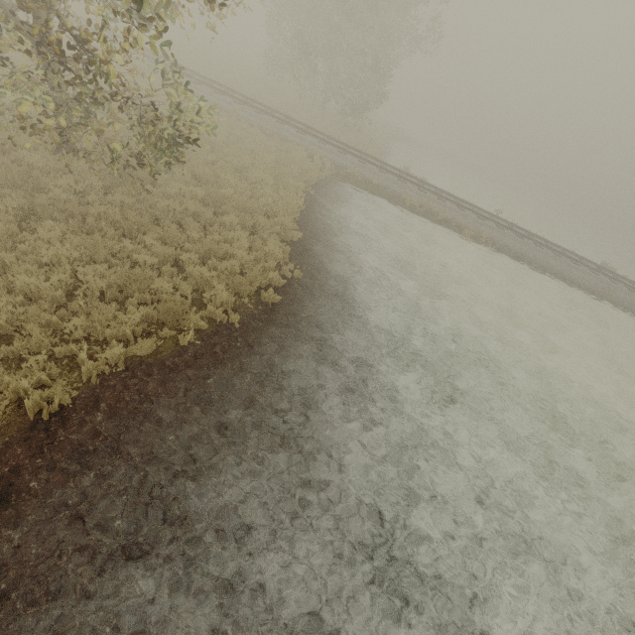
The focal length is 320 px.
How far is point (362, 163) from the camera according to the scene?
19828mm

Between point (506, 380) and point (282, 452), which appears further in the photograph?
point (506, 380)

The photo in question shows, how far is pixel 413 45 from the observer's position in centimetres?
2753

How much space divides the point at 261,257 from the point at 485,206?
90.8ft

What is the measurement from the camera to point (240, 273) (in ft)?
28.9

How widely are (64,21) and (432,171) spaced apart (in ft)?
102

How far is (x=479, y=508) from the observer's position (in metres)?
6.46

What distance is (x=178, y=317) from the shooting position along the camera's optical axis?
21.3ft

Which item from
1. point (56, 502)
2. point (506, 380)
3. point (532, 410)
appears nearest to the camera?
point (56, 502)

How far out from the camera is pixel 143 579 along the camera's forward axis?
12.9 feet

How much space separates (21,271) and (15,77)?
368cm

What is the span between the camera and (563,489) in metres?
7.72

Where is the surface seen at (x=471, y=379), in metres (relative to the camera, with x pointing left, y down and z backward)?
(-4.60, 1.85, -9.46)

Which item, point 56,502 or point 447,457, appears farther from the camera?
point 447,457

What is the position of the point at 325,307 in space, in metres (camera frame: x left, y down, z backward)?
(-0.24, -0.30, -9.19)

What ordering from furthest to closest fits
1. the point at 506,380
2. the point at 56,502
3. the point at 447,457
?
the point at 506,380 → the point at 447,457 → the point at 56,502

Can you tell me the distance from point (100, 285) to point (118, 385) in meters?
2.08

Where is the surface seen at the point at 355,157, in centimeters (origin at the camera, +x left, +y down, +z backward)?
(-242, -1013, -2008)

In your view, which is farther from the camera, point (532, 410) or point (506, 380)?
point (506, 380)

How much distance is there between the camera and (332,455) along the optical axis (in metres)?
6.03
